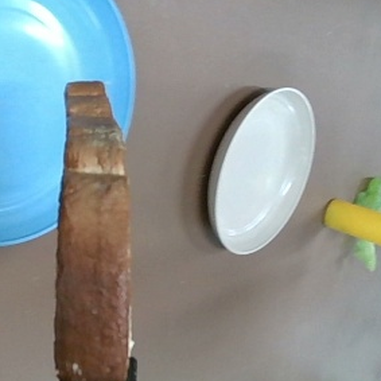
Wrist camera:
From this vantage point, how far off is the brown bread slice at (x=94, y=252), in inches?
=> Roughly 4.6 inches.
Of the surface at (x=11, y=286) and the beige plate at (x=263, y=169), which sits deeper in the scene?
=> I'd go with the beige plate at (x=263, y=169).
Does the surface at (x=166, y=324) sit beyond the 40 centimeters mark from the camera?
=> Yes
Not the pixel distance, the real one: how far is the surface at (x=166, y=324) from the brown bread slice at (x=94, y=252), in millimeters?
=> The distance is about 509 millimeters.
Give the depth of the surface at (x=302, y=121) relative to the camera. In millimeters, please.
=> Depth: 666 millimeters.
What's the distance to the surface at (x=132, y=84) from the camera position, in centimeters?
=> Roughly 40.7 centimeters.
